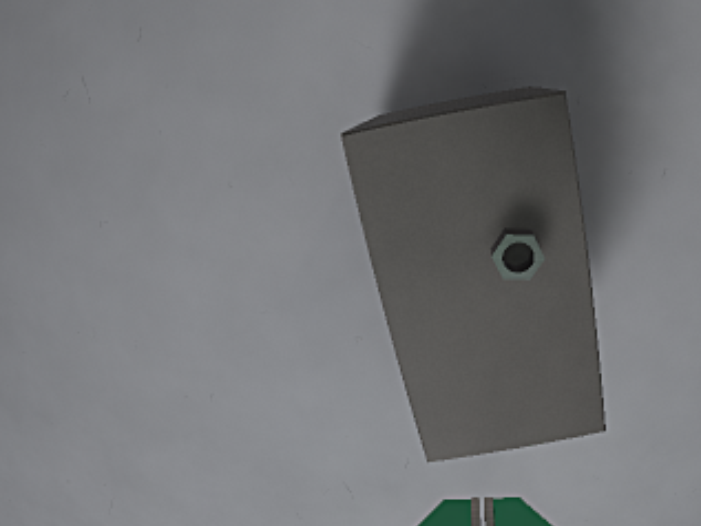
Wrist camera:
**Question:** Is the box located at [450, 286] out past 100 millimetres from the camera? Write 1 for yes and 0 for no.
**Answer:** 1

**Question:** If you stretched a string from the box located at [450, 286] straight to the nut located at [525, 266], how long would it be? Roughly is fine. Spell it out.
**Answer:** twenty-three millimetres

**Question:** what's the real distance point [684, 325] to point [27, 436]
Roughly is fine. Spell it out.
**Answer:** four hundred nine millimetres

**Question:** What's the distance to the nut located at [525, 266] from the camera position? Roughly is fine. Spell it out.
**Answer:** one hundred forty-nine millimetres

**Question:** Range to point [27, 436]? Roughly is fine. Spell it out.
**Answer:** three hundred thirty-three millimetres

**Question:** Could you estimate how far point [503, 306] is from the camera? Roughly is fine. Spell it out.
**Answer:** one hundred fifty-eight millimetres

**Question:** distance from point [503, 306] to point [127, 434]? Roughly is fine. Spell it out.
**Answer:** two hundred fifty-four millimetres

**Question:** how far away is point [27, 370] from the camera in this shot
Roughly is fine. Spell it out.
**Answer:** three hundred twelve millimetres

